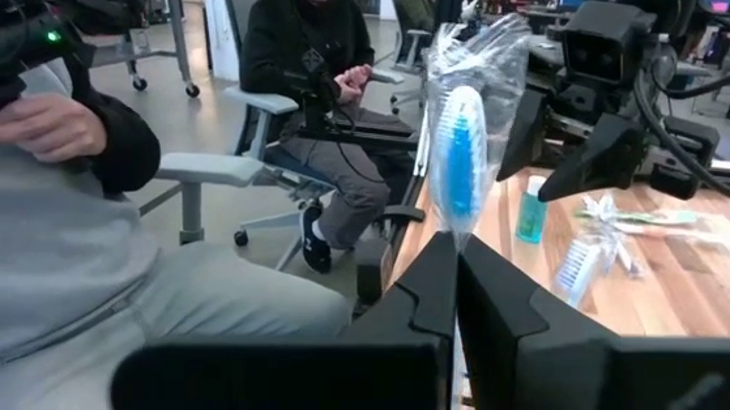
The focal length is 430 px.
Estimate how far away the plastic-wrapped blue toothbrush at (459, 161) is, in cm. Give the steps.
Physical size ≈ 1.3 cm
Opposite edges: (432, 161), (486, 161)
Apparent size = 486 - 432 = 54 px
Distance from the camera = focal length · physical size / apparent size = 430 · 1.3 / 54 = 10.4 cm
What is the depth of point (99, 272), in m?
0.601
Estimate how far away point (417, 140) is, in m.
0.842
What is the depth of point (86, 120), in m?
0.500
